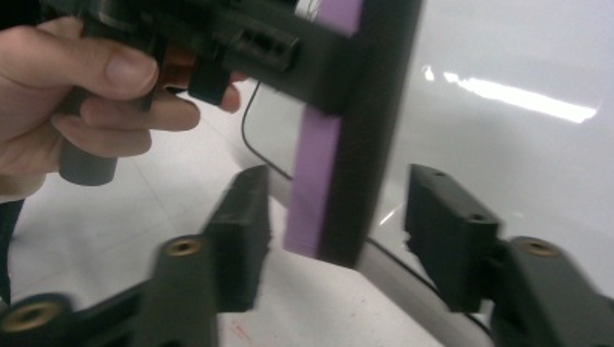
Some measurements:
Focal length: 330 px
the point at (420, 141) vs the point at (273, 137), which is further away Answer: the point at (273, 137)
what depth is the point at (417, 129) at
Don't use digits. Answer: eight inches
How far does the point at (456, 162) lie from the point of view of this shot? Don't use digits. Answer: seven inches
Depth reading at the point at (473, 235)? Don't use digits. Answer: three inches
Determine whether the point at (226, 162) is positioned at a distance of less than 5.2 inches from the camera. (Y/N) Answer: N
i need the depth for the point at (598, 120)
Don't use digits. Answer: six inches
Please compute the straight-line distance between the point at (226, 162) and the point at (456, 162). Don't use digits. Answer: nine inches
